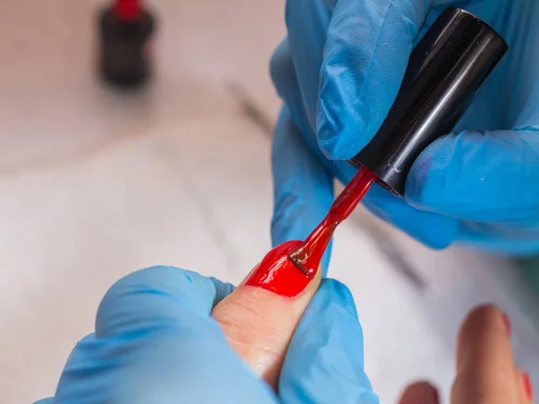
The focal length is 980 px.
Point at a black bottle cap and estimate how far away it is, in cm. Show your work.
Pixel: (432, 94)
Opposite edges: (379, 182), (480, 20)
Size in the image = sqrt((480 - 379)^2 + (182 - 20)^2) = 191 px
Actual size ≈ 3.6 cm
Depth = focal length * actual size / size in the image = 980 * 3.6 / 191 = 18.5 cm
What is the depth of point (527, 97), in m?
0.20
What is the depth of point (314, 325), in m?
0.18
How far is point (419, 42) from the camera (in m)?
0.19
